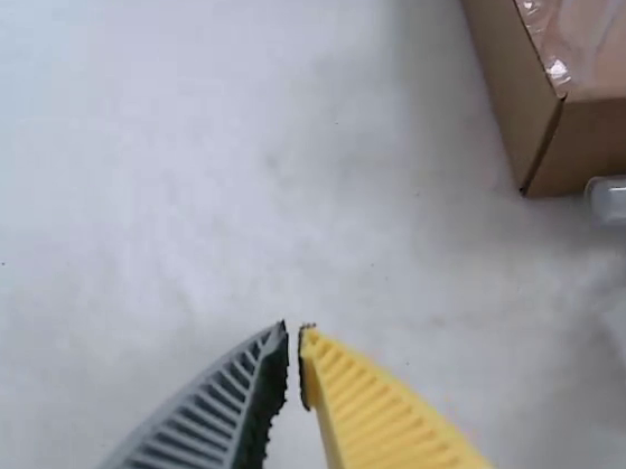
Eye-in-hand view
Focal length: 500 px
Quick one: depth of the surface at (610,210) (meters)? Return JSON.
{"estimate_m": 0.185}
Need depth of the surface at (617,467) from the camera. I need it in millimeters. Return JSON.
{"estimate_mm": 157}
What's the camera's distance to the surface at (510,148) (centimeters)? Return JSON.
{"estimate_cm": 21.2}
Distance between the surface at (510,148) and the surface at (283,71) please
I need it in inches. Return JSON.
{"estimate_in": 4.7}
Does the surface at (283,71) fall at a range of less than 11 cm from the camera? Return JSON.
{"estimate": false}
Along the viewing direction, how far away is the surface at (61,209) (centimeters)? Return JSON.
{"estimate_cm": 23.3}
